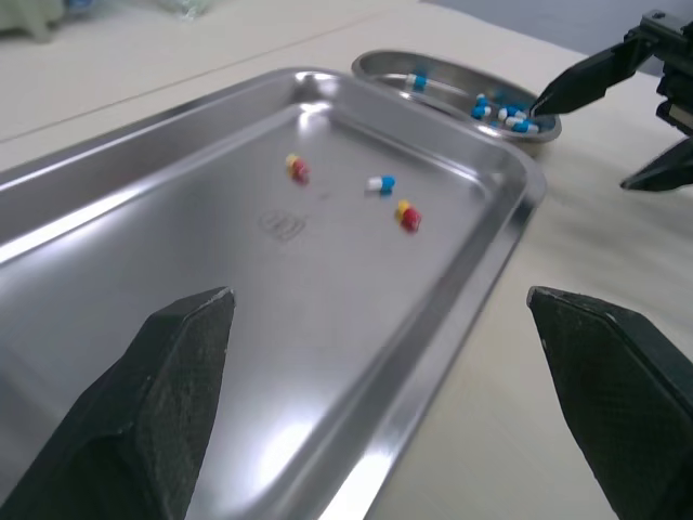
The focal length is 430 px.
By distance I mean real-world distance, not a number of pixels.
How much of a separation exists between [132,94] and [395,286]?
24.4cm

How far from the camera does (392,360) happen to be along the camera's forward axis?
180 millimetres

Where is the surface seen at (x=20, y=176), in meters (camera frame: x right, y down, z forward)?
(-0.149, -0.038, 0.191)

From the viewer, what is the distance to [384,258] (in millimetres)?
228

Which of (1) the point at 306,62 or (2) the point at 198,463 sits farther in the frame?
(1) the point at 306,62

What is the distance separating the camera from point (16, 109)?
0.890 ft

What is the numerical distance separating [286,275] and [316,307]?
0.023m

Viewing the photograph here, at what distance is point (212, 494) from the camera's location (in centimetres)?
13.5

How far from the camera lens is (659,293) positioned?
24.6 cm

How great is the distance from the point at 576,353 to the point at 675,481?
1.04 inches

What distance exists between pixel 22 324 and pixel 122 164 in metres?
0.097

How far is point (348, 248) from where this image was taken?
9.00 inches

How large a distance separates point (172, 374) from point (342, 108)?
294 mm

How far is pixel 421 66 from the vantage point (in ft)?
1.303

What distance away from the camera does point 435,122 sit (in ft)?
0.987

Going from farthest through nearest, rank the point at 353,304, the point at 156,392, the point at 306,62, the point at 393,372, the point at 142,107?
the point at 306,62 > the point at 142,107 > the point at 353,304 > the point at 393,372 > the point at 156,392

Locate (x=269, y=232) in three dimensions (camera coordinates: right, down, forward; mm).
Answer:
(-42, -15, 228)

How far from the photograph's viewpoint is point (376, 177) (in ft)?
0.923

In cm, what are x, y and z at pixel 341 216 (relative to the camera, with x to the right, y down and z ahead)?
(-0.3, -2.6, 24.7)

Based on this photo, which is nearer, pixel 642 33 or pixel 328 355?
pixel 328 355

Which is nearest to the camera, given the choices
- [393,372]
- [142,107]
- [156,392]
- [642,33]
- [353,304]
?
[156,392]

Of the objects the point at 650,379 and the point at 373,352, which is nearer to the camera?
the point at 650,379
